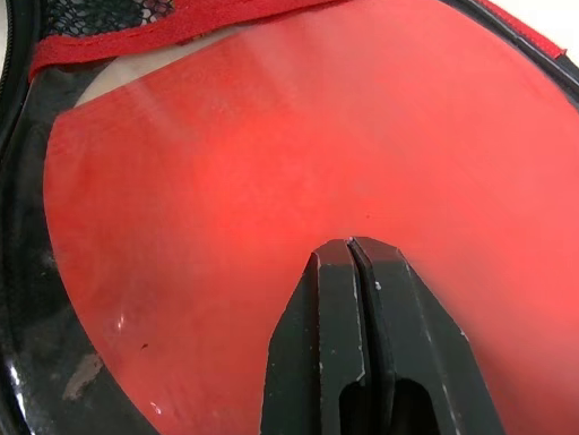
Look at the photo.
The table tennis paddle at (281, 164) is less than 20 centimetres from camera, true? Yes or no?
yes
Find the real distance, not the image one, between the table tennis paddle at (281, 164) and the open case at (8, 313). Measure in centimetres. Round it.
About 7 centimetres apart.
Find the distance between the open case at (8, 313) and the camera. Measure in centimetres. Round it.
That's 10 centimetres.
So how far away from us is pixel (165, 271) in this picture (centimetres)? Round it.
Maybe 10 centimetres.
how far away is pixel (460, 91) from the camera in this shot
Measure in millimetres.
122 millimetres.
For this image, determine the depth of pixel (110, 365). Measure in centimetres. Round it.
Pixel (110, 365) sits about 9 centimetres away.
